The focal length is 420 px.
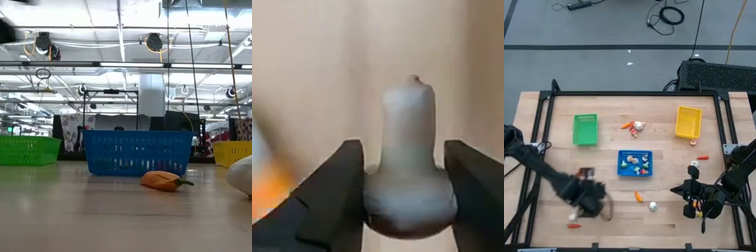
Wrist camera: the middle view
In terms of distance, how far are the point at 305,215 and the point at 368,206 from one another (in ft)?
0.085

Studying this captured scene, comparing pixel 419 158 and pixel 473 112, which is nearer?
pixel 419 158

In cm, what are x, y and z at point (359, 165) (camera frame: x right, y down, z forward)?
(-0.4, 0.8, 9.1)

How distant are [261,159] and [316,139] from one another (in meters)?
0.027

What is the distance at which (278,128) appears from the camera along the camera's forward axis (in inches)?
7.63

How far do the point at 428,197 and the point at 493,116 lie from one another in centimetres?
9.7

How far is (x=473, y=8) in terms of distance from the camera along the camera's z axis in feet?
0.547

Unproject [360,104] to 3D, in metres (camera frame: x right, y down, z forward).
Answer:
(-0.008, -0.010, 0.185)

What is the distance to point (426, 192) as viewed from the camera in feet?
0.297

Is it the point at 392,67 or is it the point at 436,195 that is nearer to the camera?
the point at 436,195

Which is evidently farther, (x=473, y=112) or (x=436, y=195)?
(x=473, y=112)

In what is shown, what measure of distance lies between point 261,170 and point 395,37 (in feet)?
0.267

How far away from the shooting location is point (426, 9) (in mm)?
169

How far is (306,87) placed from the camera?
7.33 inches

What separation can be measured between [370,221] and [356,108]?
0.320 ft

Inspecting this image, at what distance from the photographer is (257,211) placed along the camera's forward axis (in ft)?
0.635

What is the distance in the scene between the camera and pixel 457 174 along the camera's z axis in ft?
0.306

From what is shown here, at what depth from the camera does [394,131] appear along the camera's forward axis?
9.5 cm

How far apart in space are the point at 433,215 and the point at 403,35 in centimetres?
10.1

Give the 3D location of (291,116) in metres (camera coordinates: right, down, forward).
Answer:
(-0.040, -0.005, 0.191)

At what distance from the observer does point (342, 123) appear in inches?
7.42
